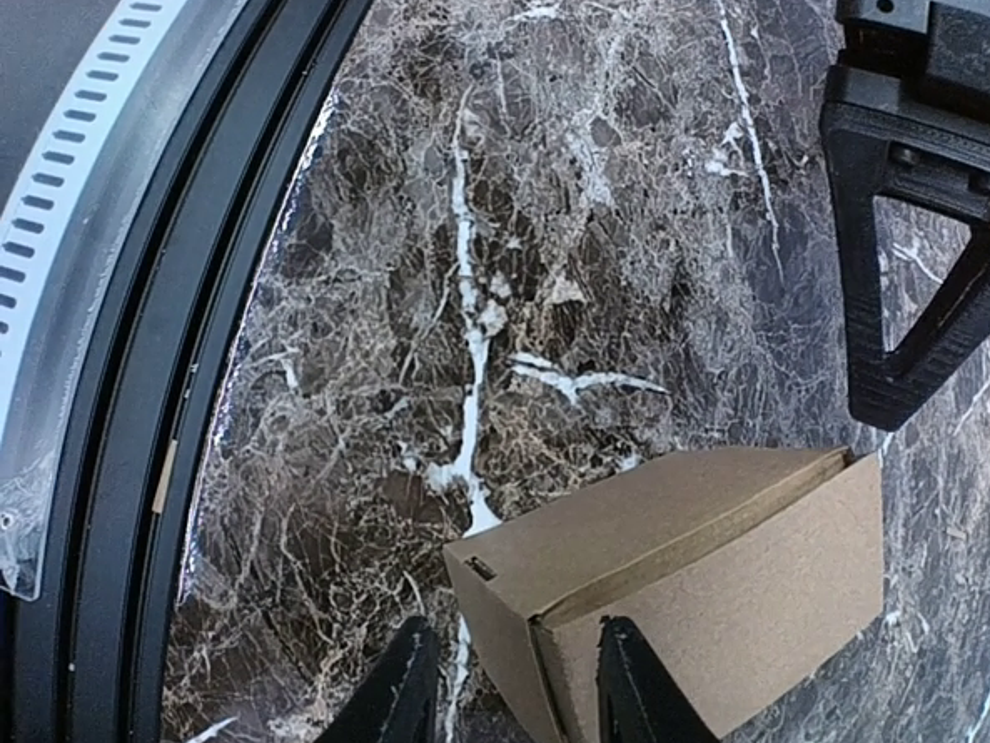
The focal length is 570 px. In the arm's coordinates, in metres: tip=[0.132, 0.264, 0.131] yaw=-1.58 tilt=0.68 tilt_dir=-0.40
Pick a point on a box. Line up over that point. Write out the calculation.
Box: pixel (740, 555)
Spot straight below the gripper: (425, 541)
Offset right in the image ≈ 0.057 m
Offset up in the image ≈ 0.010 m (as if seen from straight overhead; perspective puts the point's pixel below the landing spot)
Image right, in the arm's axes = (cos(yaw), sin(yaw)) = (cos(-1.58), sin(-1.58)) = (-0.009, -1.000)
Image up, in the arm's axes = (-sin(yaw), cos(yaw)) = (1.000, -0.009)
Move = offset right * image right + offset up * image up = 0.057 * (-0.009, -1.000) + 0.010 * (1.000, -0.009) = (0.009, -0.057) m
Target = tip + move = (0.132, 0.264) + (0.009, -0.057) = (0.141, 0.207) m
Length of the move = sqrt(0.009^2 + (-0.057)^2) = 0.058 m
Lined up before the move (within 0.02 m)? 0.058 >= 0.02, so no
